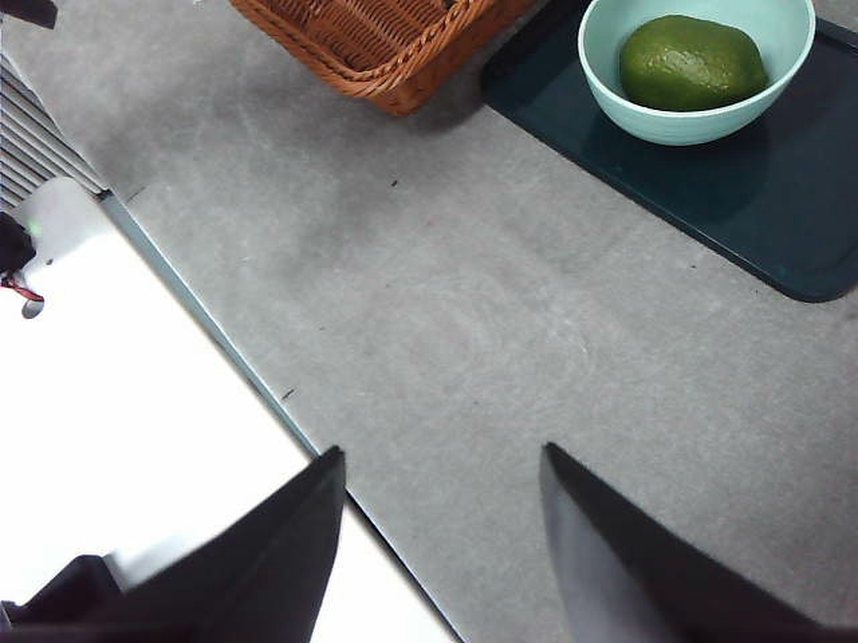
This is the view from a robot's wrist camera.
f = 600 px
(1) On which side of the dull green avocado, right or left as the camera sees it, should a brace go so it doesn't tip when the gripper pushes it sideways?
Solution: Right.
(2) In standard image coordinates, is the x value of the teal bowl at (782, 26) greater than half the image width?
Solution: Yes.
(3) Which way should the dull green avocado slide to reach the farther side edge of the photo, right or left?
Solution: Left.
